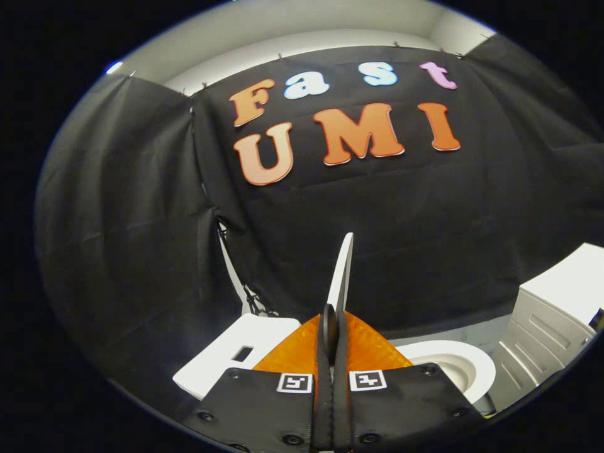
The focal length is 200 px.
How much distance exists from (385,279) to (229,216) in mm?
1093

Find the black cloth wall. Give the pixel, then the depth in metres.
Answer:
(426,221), 0.939 metres

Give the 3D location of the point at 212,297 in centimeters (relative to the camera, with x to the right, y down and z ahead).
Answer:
(-64.4, 55.8, 123.3)

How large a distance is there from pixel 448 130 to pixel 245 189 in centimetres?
128.9

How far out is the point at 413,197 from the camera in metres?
0.931

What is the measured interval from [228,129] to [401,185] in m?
1.139

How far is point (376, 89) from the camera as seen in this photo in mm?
812

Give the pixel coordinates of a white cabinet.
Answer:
(558, 315)

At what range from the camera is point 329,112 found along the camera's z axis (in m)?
0.930

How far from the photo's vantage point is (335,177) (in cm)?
103.3

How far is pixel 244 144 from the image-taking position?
3.704 ft

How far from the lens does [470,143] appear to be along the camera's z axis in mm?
746

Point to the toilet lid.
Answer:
(343, 270)

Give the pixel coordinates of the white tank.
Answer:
(224, 359)

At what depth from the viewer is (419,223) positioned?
95.4cm

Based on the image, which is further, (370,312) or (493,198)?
(370,312)

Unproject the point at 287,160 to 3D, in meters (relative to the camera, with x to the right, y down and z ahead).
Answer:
(-0.092, -0.422, 1.086)

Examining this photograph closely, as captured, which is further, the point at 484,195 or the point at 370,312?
the point at 370,312

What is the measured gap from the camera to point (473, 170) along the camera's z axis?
0.779m

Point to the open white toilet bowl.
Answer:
(458, 369)

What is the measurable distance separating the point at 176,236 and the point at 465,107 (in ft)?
6.488
